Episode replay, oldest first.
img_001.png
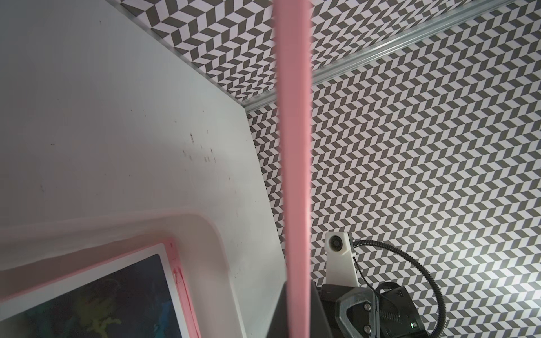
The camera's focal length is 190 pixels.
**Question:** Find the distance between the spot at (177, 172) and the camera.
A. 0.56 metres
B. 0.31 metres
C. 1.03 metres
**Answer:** B

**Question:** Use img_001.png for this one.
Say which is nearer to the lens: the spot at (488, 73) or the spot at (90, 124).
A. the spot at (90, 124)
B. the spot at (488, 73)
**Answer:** A

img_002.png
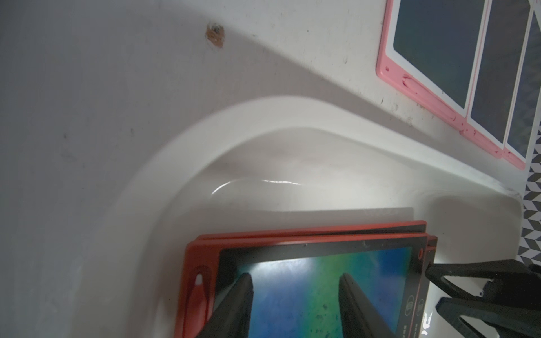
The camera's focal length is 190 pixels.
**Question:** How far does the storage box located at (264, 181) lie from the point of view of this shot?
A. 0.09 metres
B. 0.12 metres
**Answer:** B

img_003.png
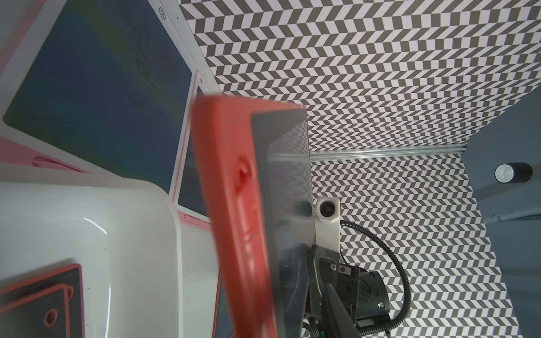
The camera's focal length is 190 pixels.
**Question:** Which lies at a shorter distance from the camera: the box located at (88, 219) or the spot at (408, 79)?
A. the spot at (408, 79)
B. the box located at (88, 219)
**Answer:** B

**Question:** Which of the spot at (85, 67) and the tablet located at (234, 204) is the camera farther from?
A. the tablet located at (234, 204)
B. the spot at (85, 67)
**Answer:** B

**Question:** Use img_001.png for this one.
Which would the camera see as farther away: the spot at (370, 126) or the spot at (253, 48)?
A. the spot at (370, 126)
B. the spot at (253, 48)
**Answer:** A

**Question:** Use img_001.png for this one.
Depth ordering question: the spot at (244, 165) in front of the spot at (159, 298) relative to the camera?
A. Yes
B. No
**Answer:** B

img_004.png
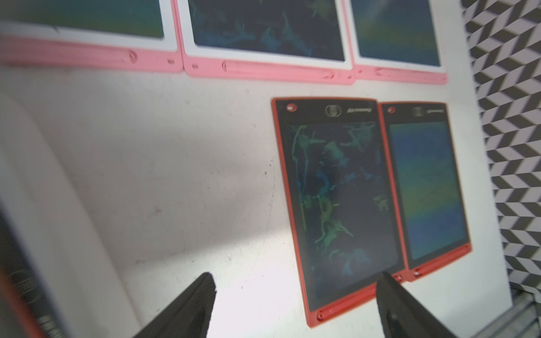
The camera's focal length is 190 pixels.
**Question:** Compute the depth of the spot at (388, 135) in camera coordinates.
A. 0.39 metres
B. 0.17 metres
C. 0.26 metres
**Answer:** C

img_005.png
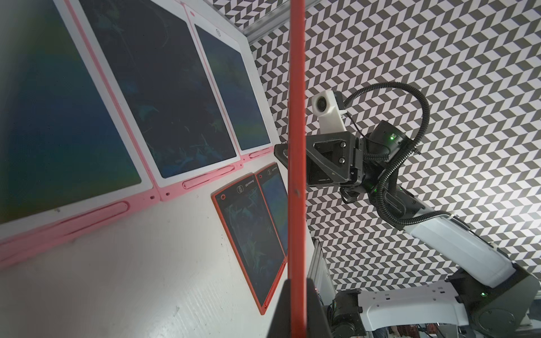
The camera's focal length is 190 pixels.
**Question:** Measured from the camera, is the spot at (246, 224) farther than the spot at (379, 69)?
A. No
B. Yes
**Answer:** A

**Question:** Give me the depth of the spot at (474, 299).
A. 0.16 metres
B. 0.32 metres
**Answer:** B

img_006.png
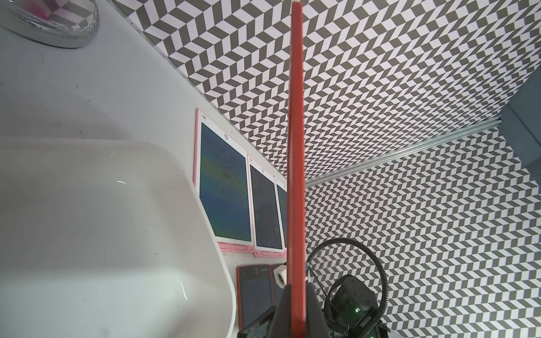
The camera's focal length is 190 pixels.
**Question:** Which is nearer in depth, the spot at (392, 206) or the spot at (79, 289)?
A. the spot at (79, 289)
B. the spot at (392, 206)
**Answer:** A

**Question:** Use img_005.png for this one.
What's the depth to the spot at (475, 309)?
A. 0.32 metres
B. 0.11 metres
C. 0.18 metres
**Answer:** A

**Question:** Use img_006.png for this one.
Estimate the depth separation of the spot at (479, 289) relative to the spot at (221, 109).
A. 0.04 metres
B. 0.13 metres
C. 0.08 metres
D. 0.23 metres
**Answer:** B

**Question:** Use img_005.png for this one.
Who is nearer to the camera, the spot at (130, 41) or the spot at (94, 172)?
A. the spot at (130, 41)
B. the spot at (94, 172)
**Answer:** B

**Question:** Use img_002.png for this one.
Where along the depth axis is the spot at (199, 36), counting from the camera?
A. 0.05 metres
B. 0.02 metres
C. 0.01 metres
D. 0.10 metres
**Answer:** D

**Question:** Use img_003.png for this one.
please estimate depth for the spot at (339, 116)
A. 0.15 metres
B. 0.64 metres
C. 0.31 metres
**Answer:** B

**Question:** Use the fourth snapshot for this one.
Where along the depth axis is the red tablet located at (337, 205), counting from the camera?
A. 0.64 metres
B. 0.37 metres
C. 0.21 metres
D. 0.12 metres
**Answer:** C

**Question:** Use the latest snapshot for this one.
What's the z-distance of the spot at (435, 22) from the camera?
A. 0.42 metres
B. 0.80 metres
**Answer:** A

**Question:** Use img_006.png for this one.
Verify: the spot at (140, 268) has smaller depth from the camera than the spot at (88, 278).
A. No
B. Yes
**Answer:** A

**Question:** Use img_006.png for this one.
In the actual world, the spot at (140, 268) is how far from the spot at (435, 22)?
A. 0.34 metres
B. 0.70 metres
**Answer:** B

